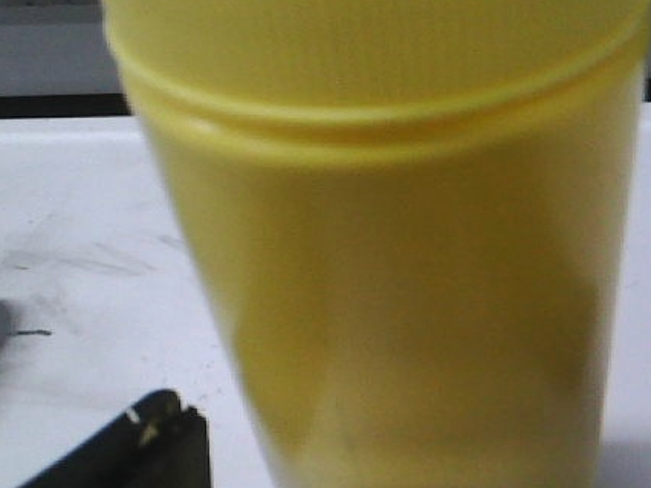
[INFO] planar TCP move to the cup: Left 7 millimetres / up 60 millimetres
